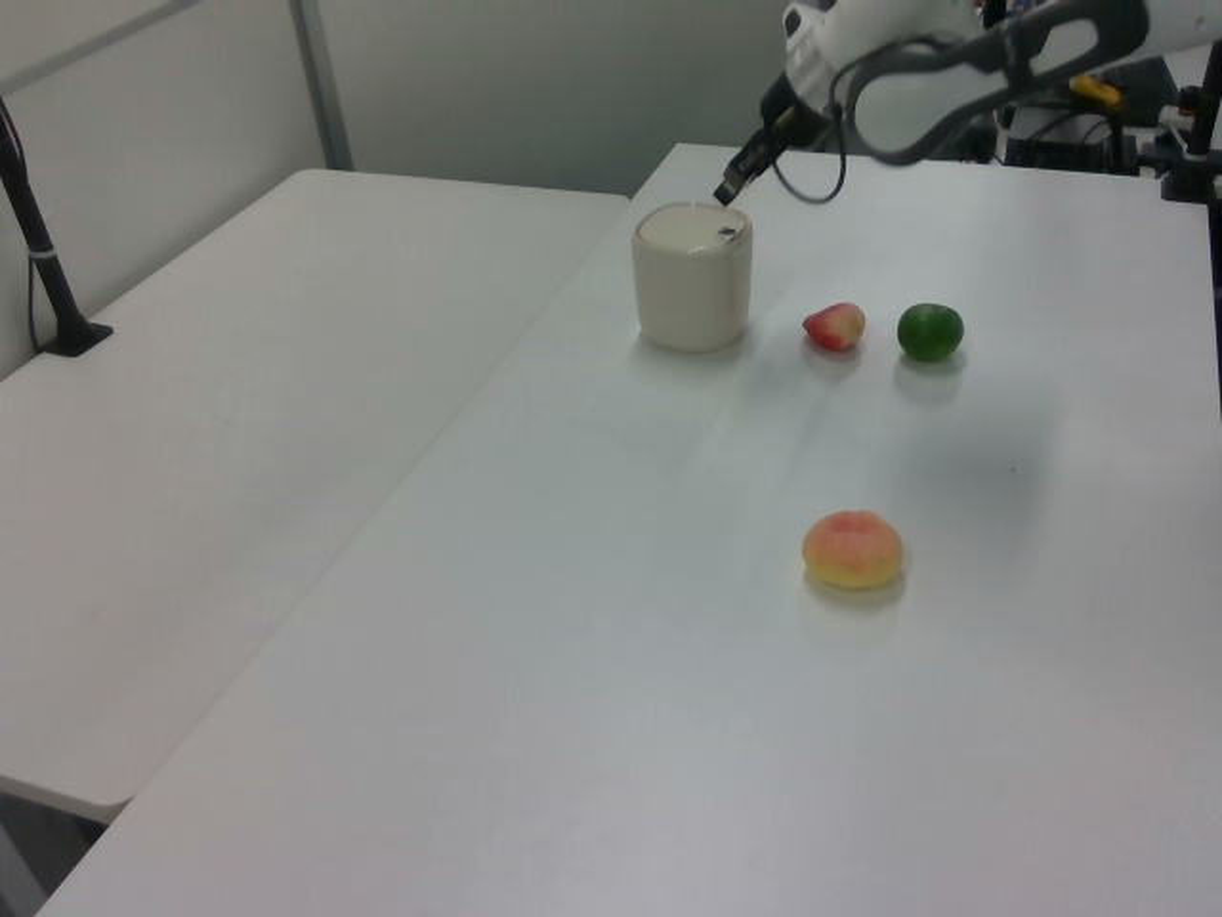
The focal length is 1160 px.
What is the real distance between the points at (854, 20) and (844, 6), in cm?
1.8
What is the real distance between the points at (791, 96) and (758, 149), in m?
0.068
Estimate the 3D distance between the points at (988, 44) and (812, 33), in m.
0.219
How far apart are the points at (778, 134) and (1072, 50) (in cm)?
33.1
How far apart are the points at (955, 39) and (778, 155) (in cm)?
23.2
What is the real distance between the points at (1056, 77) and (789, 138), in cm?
30.8
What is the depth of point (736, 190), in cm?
130.1
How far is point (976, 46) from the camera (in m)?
0.969
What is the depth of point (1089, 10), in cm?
91.8
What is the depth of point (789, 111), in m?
1.179
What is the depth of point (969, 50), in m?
0.973
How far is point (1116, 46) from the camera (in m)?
0.921
